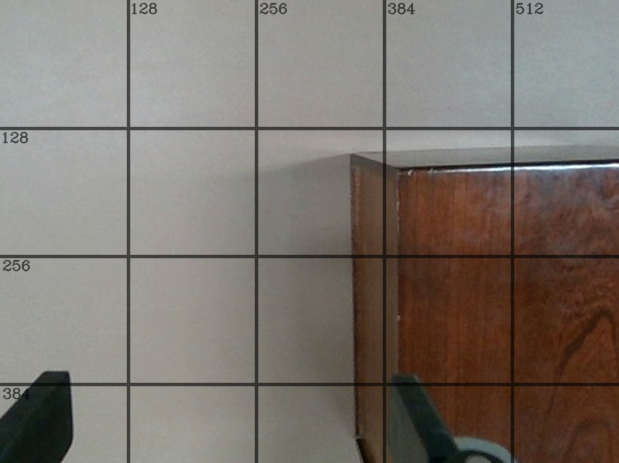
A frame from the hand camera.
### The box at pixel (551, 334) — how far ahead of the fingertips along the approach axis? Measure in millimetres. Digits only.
242

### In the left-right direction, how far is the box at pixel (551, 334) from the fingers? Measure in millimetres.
231 to the right

